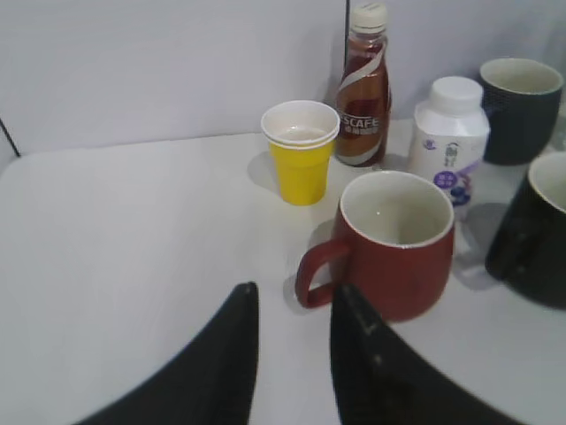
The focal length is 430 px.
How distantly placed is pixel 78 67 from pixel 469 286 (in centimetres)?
43.1

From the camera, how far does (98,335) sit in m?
0.326

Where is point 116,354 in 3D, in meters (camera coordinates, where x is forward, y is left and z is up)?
(0.313, 0.119, -0.112)

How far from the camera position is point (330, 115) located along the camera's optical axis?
0.404 m

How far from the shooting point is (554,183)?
34.3cm

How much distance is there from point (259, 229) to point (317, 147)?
95 millimetres

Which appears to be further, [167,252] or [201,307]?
[167,252]

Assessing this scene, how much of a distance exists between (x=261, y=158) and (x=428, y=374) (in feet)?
1.393

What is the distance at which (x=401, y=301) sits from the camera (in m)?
0.302

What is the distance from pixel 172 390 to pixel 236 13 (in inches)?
16.96

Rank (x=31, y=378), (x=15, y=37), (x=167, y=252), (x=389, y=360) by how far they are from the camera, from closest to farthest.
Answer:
(x=389, y=360), (x=31, y=378), (x=167, y=252), (x=15, y=37)

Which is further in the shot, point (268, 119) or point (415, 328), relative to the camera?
point (268, 119)

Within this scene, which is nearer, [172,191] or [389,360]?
[389,360]

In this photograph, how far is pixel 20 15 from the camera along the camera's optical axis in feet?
1.378

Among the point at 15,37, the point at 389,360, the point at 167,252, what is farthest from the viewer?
the point at 15,37

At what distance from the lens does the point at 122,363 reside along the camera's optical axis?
0.308 m

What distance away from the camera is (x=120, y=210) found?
43.5 centimetres

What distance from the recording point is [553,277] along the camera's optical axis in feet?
1.026

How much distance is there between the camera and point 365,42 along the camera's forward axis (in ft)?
1.301

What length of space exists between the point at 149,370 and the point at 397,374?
10.59 inches

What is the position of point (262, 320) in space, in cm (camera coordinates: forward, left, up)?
(33.0, 1.6, -9.3)

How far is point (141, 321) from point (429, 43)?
1.352ft

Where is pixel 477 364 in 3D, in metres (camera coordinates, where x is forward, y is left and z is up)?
(0.297, -0.131, -0.112)
